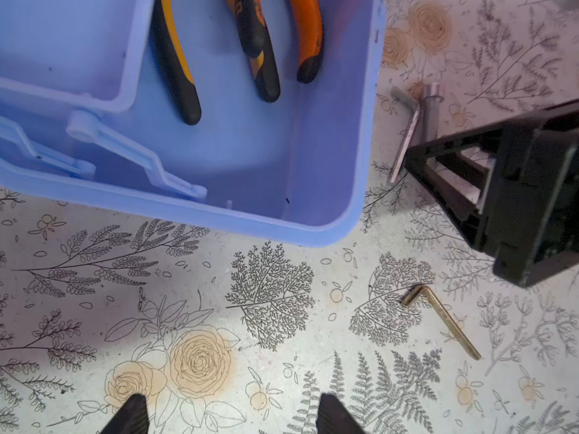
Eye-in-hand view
what depth is the spot at pixel x=1, y=176 at
Measure in centimetres. Return JSON.
Answer: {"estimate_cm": 8.7}
Camera-to-brass hex key at x=450, y=320 range? Measure in centimetres. Return JSON.
Answer: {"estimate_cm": 23.5}
i need the depth for the spot at pixel x=493, y=25
Measure in centimetres. Return JSON.
Answer: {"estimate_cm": 29.3}
Which of the spot at pixel x=290, y=67 or the spot at pixel x=45, y=50 is the shorter distance from the camera? Return JSON.
Answer: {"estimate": "spot at pixel x=45, y=50"}
